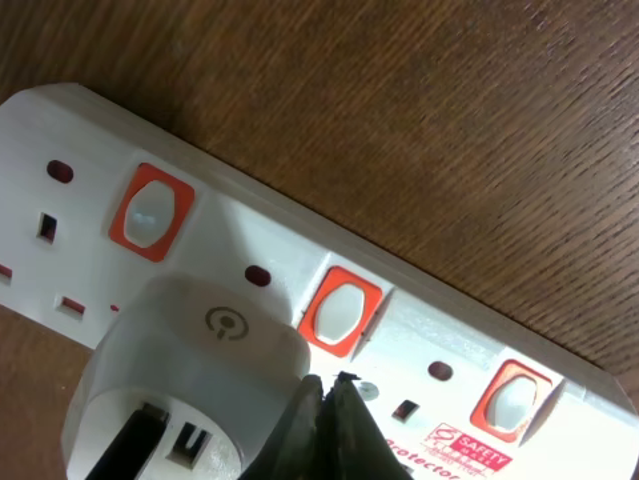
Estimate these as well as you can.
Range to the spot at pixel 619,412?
about 0.12 meters
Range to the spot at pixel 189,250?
about 0.11 meters
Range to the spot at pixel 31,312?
about 0.13 meters
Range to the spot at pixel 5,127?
about 0.11 meters
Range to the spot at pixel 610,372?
about 0.14 meters
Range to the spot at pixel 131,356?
about 0.09 meters
